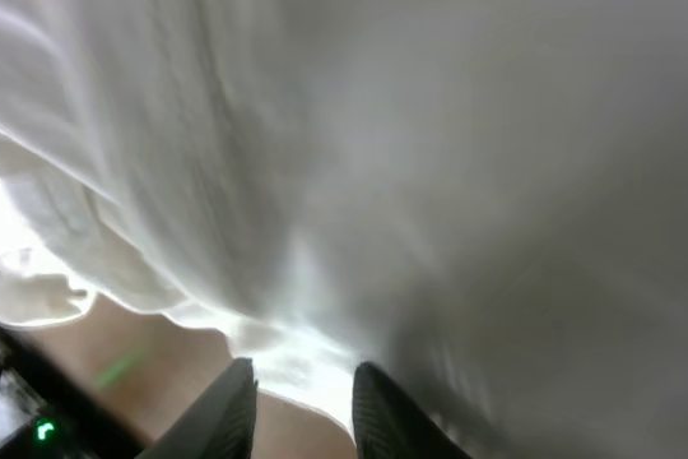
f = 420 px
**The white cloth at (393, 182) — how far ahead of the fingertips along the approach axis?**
6mm

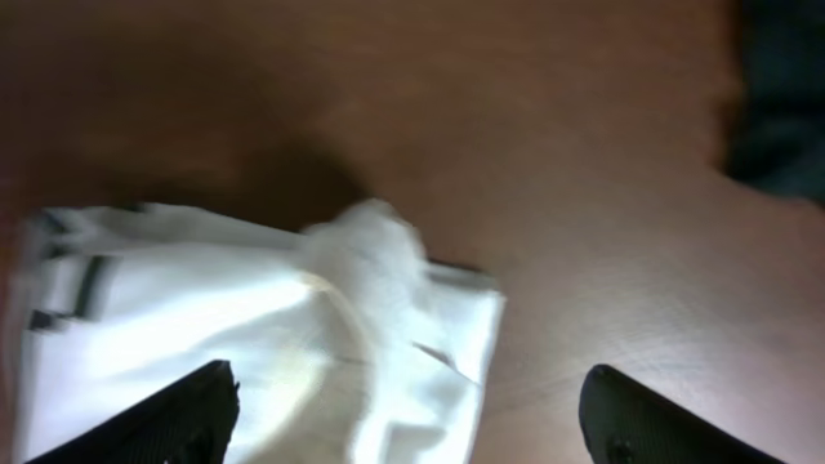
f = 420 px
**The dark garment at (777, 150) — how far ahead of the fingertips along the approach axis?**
122mm

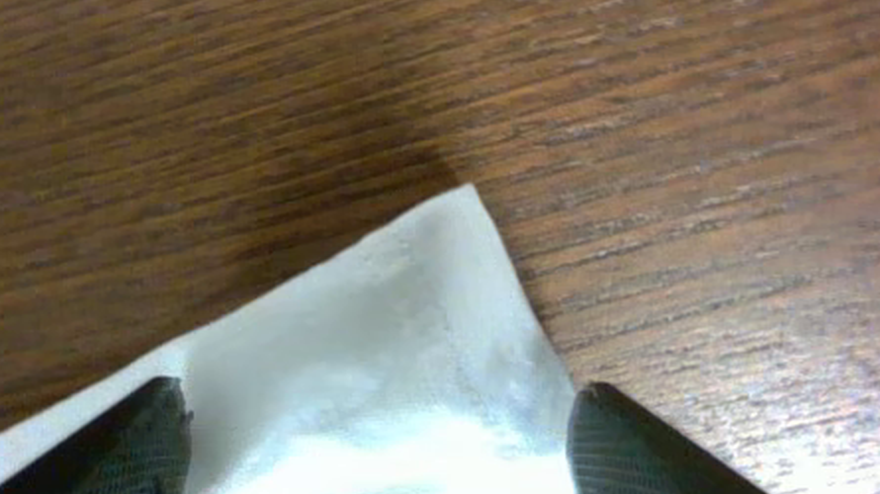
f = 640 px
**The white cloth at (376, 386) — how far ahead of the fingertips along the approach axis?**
9mm

